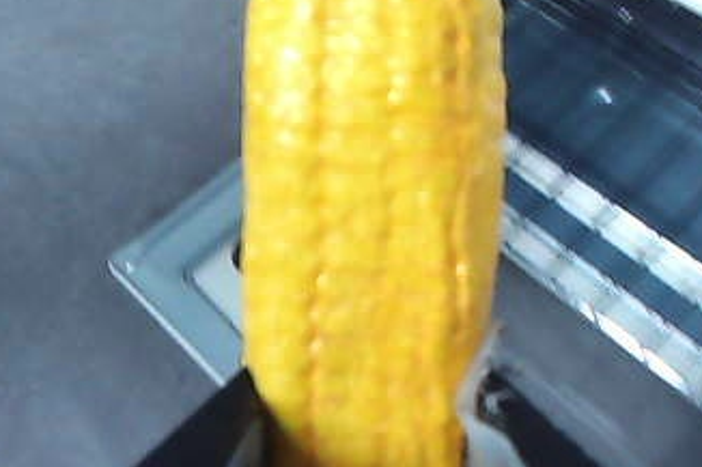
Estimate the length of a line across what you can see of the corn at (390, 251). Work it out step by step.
Real size ≈ 3.1 cm
Endpoints: (242, 249), (498, 254)
Apparent size = sqrt((498 - 242)^2 + (254 - 249)^2) = 256 px
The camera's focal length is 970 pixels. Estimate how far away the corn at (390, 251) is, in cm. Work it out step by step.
Distance = focal length * real size / apparent size = 970 * 3.1 / 256 = 11.7 cm
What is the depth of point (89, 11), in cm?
59.8
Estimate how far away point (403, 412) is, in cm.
11.4
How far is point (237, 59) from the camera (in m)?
0.56
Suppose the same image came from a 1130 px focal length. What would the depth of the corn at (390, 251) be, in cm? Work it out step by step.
Distance = focal length * real size / apparent size = 1130 * 3.1 / 256 = 13.7 cm
